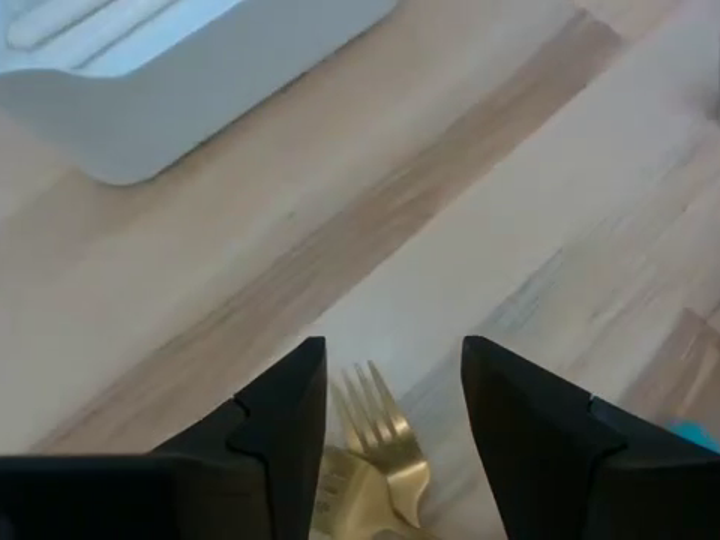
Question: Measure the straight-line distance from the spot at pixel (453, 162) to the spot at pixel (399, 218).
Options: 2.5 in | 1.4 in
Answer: 1.4 in

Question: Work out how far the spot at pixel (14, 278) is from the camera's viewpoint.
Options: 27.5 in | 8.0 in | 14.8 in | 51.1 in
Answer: 8.0 in

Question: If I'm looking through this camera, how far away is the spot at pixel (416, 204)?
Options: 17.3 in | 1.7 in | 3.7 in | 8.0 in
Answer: 8.0 in

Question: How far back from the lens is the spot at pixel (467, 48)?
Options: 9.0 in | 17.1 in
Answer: 9.0 in

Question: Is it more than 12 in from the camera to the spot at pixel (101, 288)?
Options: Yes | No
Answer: No

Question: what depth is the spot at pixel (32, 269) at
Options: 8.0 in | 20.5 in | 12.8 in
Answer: 8.0 in

